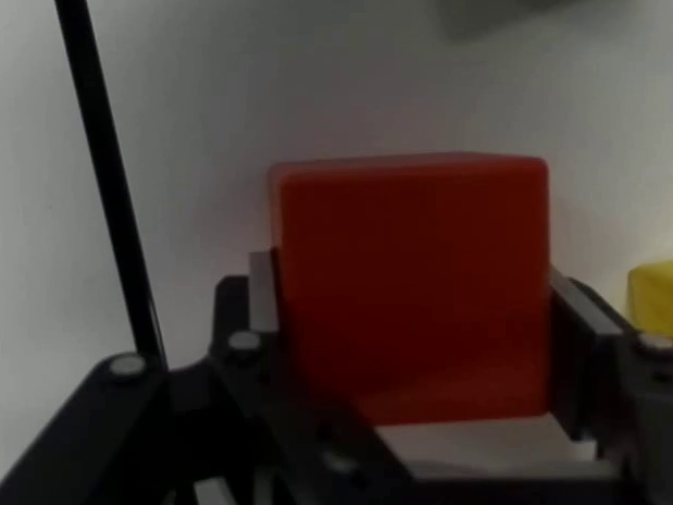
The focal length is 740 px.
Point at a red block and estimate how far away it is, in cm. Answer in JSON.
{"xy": [409, 234], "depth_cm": 14.1}
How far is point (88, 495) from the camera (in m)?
0.091
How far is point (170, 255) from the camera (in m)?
0.185
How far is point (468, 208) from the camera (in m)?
0.140
